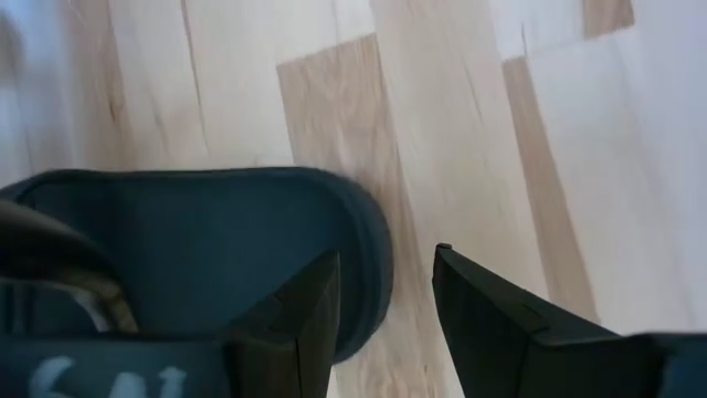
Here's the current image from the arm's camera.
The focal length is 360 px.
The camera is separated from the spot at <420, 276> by 0.143 m.
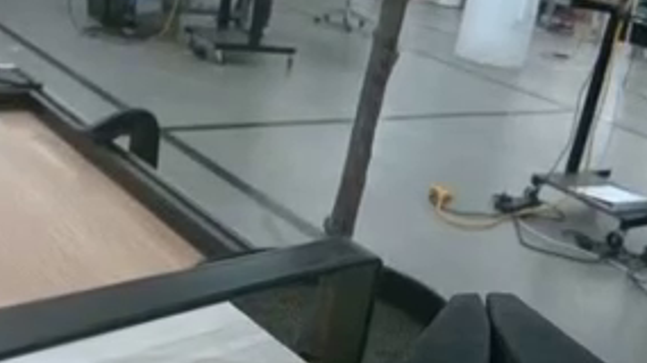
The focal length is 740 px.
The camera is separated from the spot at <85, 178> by 0.625 m.
